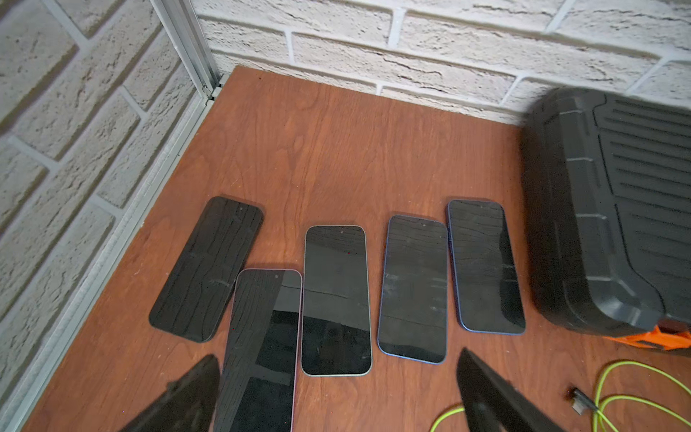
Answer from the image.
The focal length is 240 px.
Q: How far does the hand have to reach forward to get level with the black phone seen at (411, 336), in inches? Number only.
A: 4.5
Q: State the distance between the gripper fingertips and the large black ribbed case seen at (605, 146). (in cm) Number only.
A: 38.2
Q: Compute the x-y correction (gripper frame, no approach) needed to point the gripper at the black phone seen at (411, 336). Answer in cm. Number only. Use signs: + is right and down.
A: (+7.4, +12.7)
